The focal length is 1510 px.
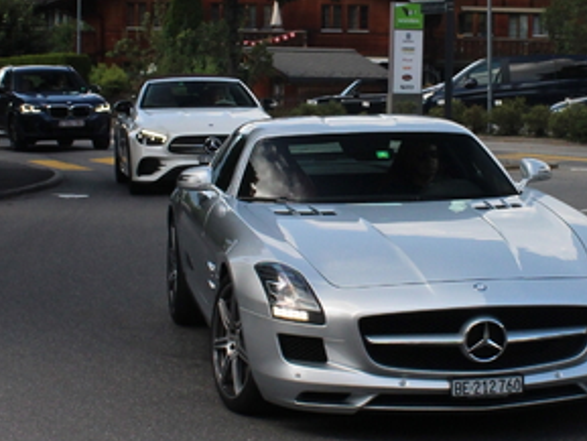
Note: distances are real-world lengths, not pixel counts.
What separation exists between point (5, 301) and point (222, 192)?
2.71 metres

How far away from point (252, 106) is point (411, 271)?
548 inches

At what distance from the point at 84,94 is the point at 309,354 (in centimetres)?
2520

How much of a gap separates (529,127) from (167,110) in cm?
1750

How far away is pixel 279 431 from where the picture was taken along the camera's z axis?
638 cm

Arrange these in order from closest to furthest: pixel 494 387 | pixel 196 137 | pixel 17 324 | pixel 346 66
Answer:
pixel 494 387, pixel 17 324, pixel 196 137, pixel 346 66

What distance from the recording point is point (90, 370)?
7.79 meters

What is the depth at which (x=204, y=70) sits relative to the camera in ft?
185

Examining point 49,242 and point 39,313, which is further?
point 49,242

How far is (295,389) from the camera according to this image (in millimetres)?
6139

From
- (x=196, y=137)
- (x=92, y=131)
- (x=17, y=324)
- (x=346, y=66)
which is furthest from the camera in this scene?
(x=346, y=66)

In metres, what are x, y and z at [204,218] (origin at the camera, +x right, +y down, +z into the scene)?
(-0.47, -0.01, 8.02)

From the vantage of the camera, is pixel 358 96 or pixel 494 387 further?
pixel 358 96

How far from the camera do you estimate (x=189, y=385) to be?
24.3 feet

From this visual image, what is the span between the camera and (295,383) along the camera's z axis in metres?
6.11

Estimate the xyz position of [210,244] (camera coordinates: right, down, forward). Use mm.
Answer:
(-418, 122, 7627)

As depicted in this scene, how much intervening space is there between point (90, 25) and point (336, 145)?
71.7m

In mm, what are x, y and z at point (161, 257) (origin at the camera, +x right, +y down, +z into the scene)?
(-1106, 305, 12750)

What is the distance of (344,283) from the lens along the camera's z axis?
6.15m

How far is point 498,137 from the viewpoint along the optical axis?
36.1 metres

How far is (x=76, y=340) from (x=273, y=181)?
1779mm

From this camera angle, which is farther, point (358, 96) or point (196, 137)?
point (358, 96)

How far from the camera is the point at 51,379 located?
24.8ft
